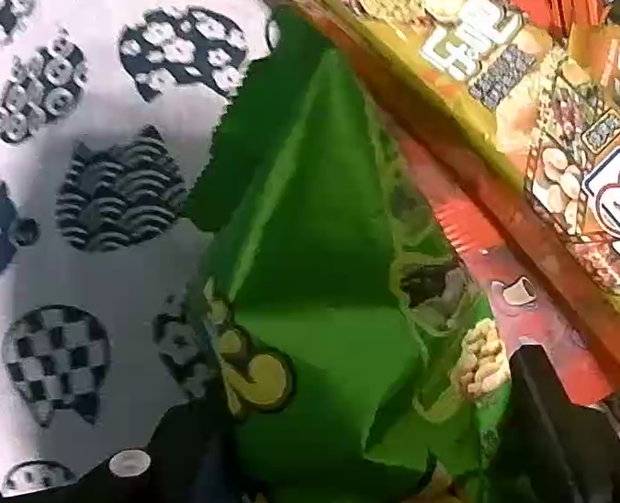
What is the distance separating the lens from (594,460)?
7.5cm

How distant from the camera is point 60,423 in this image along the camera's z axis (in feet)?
0.476

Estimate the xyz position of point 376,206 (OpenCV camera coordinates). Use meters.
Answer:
(0.010, -0.006, 0.082)

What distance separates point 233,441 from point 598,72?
149 mm

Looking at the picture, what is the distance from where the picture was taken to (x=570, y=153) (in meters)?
0.116

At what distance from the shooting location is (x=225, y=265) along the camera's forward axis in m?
0.088

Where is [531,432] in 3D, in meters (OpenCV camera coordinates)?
(0.038, 0.033, 0.091)

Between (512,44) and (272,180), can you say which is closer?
(272,180)

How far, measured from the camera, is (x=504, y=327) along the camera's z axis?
0.141 m

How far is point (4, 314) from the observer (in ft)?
0.502

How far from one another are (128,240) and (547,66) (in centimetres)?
12.0

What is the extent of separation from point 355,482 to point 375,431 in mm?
11

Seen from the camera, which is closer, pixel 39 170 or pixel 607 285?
pixel 607 285

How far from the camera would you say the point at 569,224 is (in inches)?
4.40

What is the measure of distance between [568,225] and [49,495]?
0.369 feet

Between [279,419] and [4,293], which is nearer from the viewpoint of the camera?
[279,419]

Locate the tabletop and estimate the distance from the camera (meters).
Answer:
(84, 106), 0.159 meters

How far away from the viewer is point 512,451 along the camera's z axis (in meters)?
0.095

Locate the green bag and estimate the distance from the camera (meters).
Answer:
(350, 326), 0.085 meters
